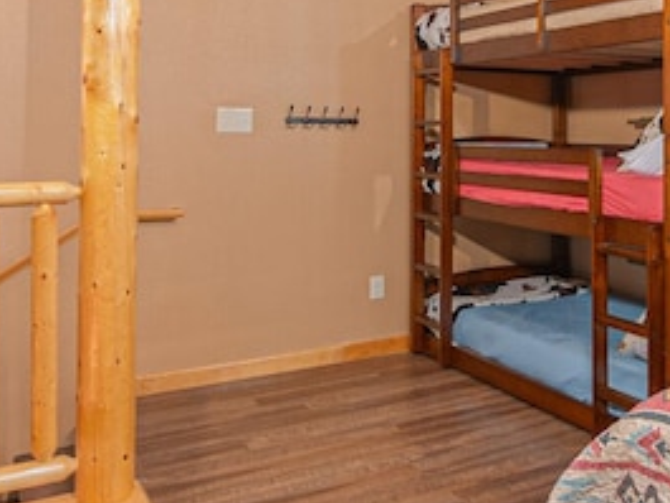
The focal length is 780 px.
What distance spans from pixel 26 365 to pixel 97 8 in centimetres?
197

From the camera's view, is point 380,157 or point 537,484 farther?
point 380,157

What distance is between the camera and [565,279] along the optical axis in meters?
4.47

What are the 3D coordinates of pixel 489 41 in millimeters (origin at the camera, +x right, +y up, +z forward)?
(695, 953, 3427)

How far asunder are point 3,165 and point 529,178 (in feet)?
7.43

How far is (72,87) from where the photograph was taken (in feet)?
12.2

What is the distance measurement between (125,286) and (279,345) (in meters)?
1.57

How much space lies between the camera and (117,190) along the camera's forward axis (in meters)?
2.57

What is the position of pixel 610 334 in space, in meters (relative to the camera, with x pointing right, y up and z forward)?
(1.20, -0.37, 3.32)

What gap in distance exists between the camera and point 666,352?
8.49 feet

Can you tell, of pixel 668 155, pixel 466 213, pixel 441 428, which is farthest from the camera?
pixel 466 213

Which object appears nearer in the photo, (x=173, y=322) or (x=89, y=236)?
(x=89, y=236)

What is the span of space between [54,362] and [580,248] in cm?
290

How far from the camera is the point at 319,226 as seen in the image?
412 centimetres

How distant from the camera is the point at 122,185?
8.48 feet

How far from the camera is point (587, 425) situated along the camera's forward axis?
302 cm

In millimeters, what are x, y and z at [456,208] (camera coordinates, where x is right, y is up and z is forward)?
(602, 210, 3836)

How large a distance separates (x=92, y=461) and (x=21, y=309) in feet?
4.51

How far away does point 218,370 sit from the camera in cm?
400

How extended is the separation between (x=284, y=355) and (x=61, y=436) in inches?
38.3

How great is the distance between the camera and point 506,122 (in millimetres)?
4408

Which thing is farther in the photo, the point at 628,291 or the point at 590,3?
the point at 628,291

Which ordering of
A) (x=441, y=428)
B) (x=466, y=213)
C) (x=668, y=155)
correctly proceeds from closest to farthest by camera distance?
(x=668, y=155) < (x=441, y=428) < (x=466, y=213)
